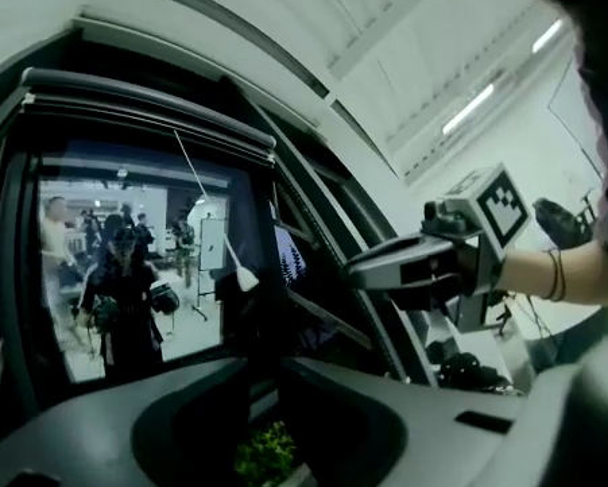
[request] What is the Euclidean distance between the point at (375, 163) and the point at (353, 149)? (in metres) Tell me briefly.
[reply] It comes to 0.20 metres.
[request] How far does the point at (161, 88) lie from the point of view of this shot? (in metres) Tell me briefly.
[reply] Close to 0.75 metres.
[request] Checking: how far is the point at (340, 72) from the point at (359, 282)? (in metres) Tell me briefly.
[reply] It comes to 1.97 metres.
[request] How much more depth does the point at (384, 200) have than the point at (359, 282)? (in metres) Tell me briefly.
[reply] Estimated 1.11 metres.
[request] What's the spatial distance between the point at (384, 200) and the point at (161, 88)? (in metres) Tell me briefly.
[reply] The distance is about 1.45 metres.
